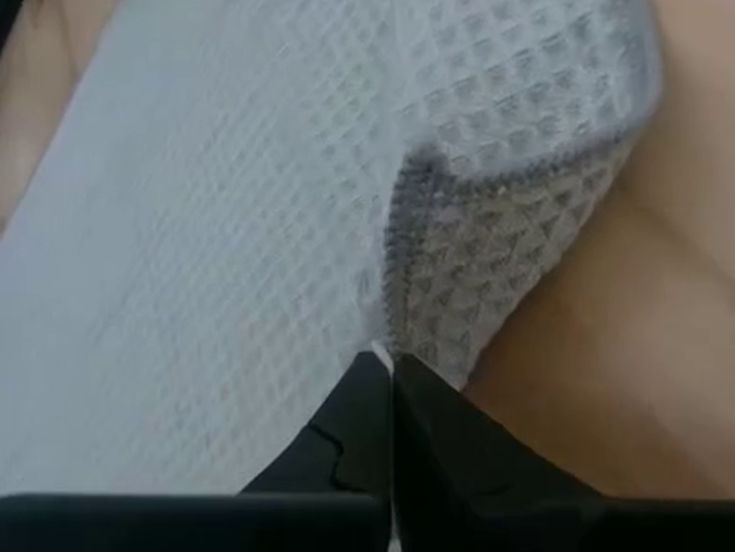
- what depth is pixel (570, 15) at
Options: 250 mm | 119 mm
- 119 mm
- Which is nearer in depth, pixel (505, 389) or pixel (274, 93)?
Options: pixel (505, 389) | pixel (274, 93)
- pixel (505, 389)
- Please verify whether the lens is less than 200 mm from pixel (414, 29).
Options: No | Yes
- Yes
- Estimate the distance that separates pixel (570, 15) and pixel (414, 29).
Options: 26 mm | 95 mm | 62 mm | 40 mm
- 40 mm
- Estimate depth: pixel (253, 398).
Options: 483 mm | 290 mm | 104 mm | 174 mm
- 174 mm
- hey which is further back, pixel (162, 71) or pixel (142, 440)
Options: pixel (142, 440) | pixel (162, 71)
- pixel (162, 71)
